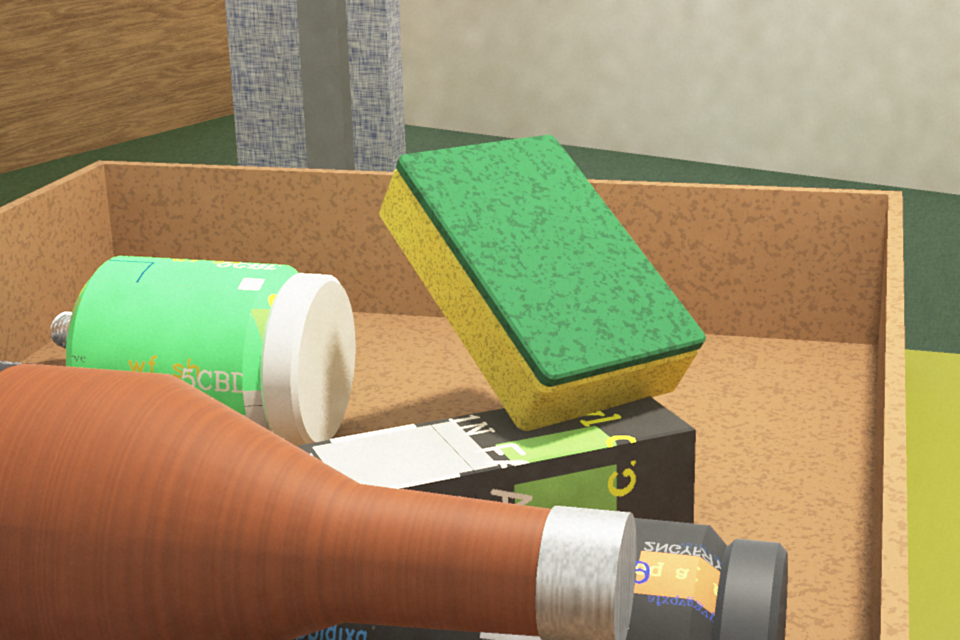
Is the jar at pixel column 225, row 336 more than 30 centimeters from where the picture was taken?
yep

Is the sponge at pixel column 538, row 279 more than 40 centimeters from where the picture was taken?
yep

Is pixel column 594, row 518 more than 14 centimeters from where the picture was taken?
yep

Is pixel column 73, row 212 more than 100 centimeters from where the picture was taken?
nope

